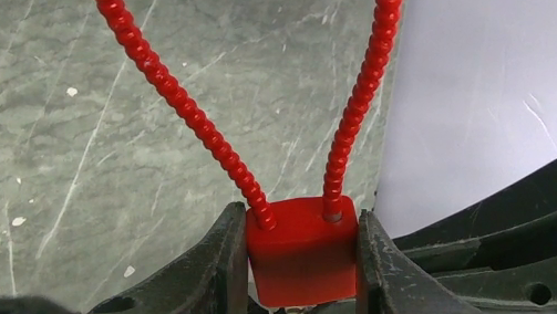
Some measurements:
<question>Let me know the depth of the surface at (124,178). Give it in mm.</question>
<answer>396 mm</answer>
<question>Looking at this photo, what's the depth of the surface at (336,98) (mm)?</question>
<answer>602 mm</answer>
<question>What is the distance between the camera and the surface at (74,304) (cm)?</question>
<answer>38.8 cm</answer>
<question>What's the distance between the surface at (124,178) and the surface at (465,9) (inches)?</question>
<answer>21.5 in</answer>
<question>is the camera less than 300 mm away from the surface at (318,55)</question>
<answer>No</answer>
